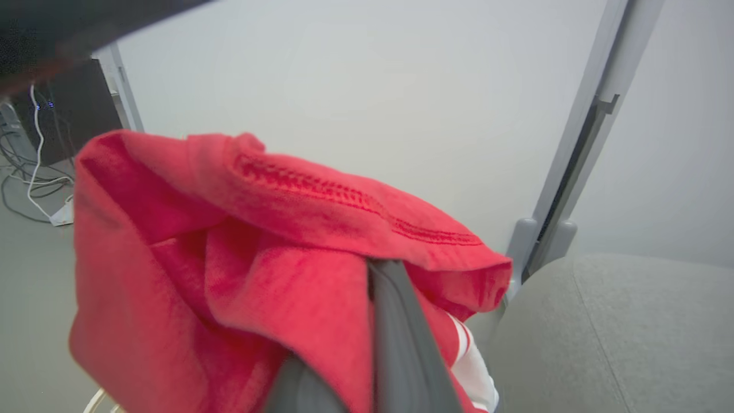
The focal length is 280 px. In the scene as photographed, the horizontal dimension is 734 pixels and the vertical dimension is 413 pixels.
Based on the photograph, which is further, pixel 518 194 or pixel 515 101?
pixel 518 194

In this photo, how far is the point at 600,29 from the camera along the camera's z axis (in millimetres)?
414

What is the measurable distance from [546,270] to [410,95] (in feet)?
1.217

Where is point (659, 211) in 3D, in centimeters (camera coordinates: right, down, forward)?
(59.0, 1.5, 53.3)

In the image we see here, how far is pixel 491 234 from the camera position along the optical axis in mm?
641

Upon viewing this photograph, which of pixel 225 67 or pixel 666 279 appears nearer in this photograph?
pixel 666 279

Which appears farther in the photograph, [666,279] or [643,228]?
[643,228]

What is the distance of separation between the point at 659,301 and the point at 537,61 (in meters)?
0.387

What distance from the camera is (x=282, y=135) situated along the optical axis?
0.632m

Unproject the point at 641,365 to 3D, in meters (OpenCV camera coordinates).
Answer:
(0.231, 0.134, 0.218)

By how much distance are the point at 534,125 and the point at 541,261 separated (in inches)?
12.94

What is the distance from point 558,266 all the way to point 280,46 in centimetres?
59.7

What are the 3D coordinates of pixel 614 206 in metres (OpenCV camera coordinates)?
(0.508, 0.006, 0.552)

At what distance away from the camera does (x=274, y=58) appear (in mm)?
552

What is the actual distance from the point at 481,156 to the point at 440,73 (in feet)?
0.595

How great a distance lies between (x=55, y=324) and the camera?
1.939ft

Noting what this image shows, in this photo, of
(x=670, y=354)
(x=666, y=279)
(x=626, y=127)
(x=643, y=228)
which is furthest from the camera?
(x=643, y=228)

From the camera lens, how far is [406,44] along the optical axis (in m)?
0.489

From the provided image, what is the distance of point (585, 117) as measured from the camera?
484 millimetres

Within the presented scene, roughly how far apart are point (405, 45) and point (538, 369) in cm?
51.1

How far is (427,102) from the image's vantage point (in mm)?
529

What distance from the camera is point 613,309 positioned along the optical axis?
27.0cm

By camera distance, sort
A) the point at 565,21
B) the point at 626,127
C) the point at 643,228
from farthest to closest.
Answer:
the point at 643,228 → the point at 626,127 → the point at 565,21
